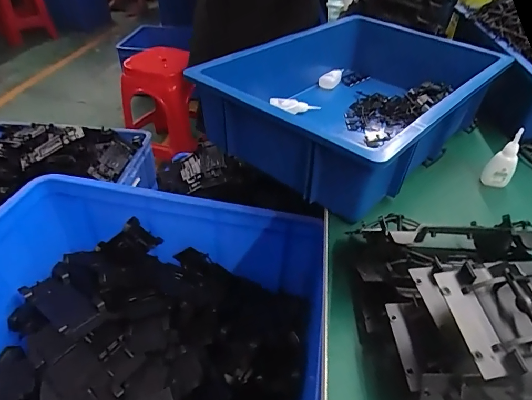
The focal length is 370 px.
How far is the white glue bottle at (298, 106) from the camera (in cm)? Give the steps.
Opposite edges: (269, 99), (320, 108)
Physical size ≈ 9.0 cm
Size in pixels = √((320 - 269)² + (108 - 99)²) = 52 px
Depth = focal length × physical size / size in pixels = 370 × 9.0 / 52 = 64.0 cm
